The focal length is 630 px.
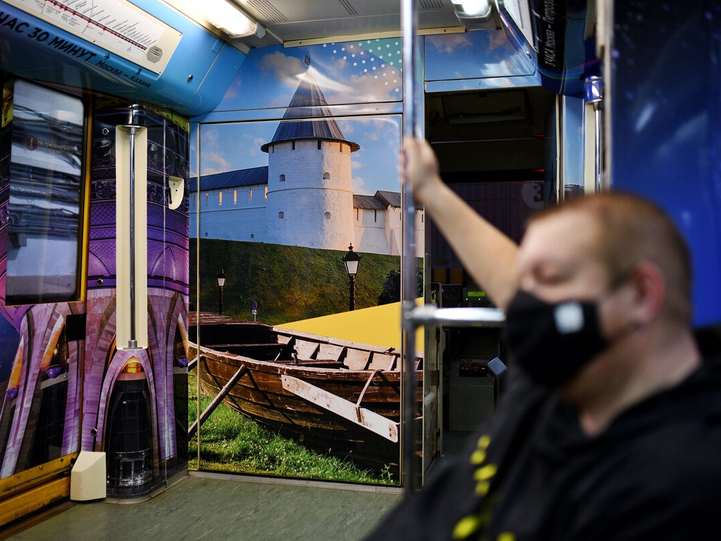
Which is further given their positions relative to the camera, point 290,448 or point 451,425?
point 451,425

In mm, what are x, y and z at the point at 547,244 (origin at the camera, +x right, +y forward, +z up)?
(242, 816, 34)

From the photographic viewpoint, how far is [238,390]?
3.86 m

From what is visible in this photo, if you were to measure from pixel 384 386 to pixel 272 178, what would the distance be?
1.42 meters

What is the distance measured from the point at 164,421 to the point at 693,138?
3.29 metres

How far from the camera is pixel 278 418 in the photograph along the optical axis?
3.80m

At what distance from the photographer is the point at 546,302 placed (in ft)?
2.61

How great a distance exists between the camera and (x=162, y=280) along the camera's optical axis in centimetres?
367

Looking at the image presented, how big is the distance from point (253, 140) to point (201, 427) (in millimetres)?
1801

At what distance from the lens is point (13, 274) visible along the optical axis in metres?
3.09

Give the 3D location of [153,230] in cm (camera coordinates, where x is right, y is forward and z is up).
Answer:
(-120, 361, 23)

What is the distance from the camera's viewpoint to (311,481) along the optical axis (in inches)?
147

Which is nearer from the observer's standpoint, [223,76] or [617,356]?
[617,356]

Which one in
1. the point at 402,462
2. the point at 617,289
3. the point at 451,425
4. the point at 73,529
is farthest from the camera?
the point at 451,425

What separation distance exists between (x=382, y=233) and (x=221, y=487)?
1.76 m

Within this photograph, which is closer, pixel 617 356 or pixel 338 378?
pixel 617 356

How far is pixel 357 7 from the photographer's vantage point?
11.0 feet

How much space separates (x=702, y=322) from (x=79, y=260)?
321 cm

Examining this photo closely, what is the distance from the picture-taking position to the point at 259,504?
11.1ft

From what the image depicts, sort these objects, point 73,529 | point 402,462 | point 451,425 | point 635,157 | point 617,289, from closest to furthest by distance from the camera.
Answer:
point 617,289 → point 635,157 → point 73,529 → point 402,462 → point 451,425

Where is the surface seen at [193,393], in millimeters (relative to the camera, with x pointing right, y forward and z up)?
(-1042, 3894, -770)

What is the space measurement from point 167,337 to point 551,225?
325cm

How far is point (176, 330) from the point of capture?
3.80m
